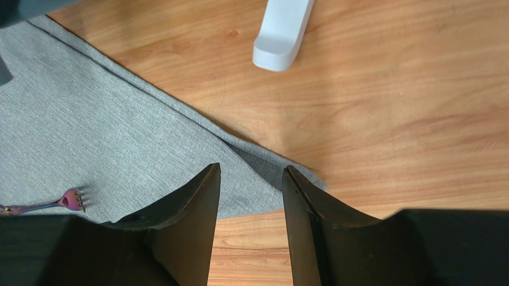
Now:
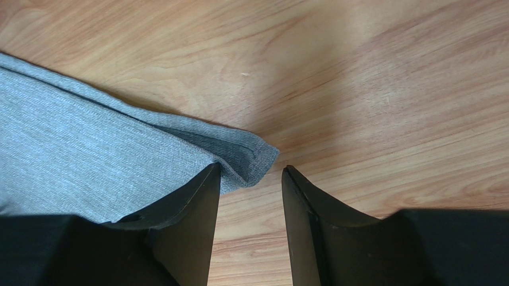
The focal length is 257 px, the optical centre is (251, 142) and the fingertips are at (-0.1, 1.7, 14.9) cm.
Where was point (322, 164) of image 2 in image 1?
[357, 200]
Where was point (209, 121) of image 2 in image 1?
[280, 155]
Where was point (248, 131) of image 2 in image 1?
[305, 166]
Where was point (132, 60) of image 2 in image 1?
[234, 101]
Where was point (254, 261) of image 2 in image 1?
[285, 269]
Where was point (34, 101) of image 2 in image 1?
[147, 112]
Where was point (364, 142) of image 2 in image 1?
[389, 190]
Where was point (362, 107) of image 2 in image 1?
[392, 166]
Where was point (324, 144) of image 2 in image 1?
[362, 186]
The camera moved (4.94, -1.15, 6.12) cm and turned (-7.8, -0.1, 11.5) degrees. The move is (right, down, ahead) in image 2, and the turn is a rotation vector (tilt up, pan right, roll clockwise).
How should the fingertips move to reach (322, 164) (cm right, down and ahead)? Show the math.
Match in image 1: (357, 200)
Lens distortion: small
Without the rotation = (357, 200) rotated by (7.8, 0.1, -11.5) degrees = (362, 143)
Parallax in x = 362 − 322 = 40 px
Pixels from centre = 362 − 251 = 111 px
Depth = (focal length × move right − pixels from centre × move ahead) / parallax = (257 × 4.94 − 111 × 6.12) / 40 = (1269.58 − 679.32) / 40 = 590.26 / 40 = 14.8 cm
Right of the camera = (x − centre x) × depth / focal length = (322 − 251) × 14.8 / 257 = 4.1 cm
Down from the camera = (y − centre y) × depth / focal length = (164 − 142) × 14.8 / 257 = 1.3 cm
From the fingertips = (right, down, depth) − fingertips = (4.1, 1.3, 14.8) − (-0.1, 1.7, 14.9) = (4.2, -0.4, -0.1) cm
Would closing now pinch that exact spot? maybe
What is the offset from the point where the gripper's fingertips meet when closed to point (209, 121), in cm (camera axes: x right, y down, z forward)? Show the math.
Match in image 1: (280, 155)
Lens distortion: small
Without the rotation = (280, 155) rotated by (7.8, 0.1, -11.5) degrees = (279, 114)
Parallax in x = 279 − 209 = 70 px
Pixels from centre = 279 − 251 = 28 px
Depth = (focal length × move right − pixels from centre × move ahead) / parallax = (257 × 4.94 − 28 × 6.12) / 70 = (1269.58 − 171.36) / 70 = 1098.22 / 70 = 15.7 cm
Right of the camera = (x − centre x) × depth / focal length = (209 − 251) × 15.7 / 257 = -2.6 cm
Down from the camera = (y − centre y) × depth / focal length = (121 − 142) × 15.7 / 257 = -1.3 cm
From the fingertips = (right, down, depth) − fingertips = (-2.6, -1.3, 15.7) − (-0.1, 1.7, 14.9) = (-2.5, -3.0, 0.8) cm
Would closing now pinch that exact spot? no
